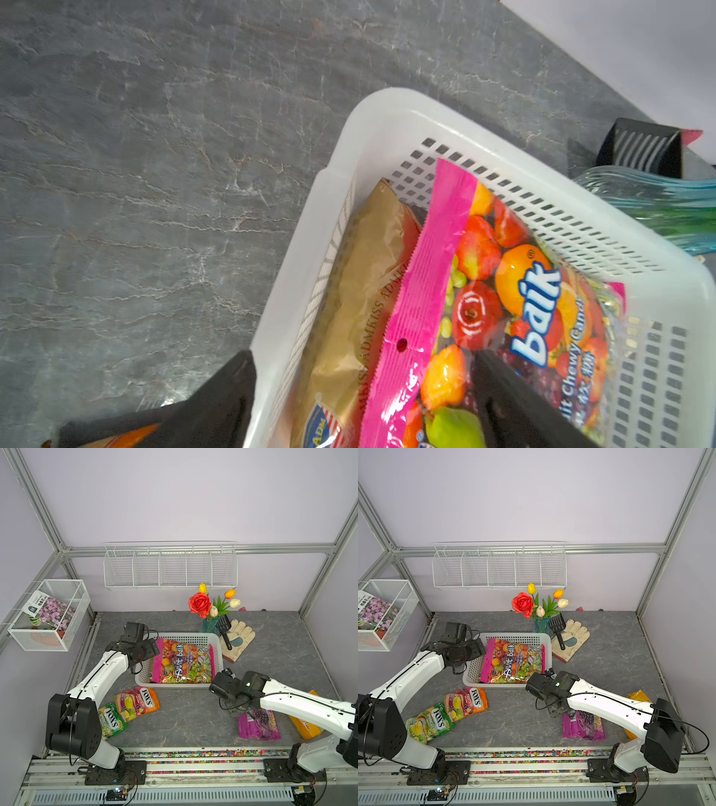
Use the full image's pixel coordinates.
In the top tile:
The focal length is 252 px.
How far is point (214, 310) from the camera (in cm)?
20.0
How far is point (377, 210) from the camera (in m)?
0.193
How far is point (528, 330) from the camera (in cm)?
17.4
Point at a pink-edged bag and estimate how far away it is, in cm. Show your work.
Pixel: (427, 290)
Edge pixels: (395, 302), (442, 315)
Apparent span = √((442 - 395)² + (315 - 302)²) = 49 px
True span ≈ 3.1 cm
Distance from the camera = focal length × true span / apparent span = 252 × 3.1 / 49 = 15.9 cm
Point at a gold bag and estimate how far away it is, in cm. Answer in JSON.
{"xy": [360, 278], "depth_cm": 18.1}
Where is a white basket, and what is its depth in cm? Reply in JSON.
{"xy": [387, 113], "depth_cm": 13.9}
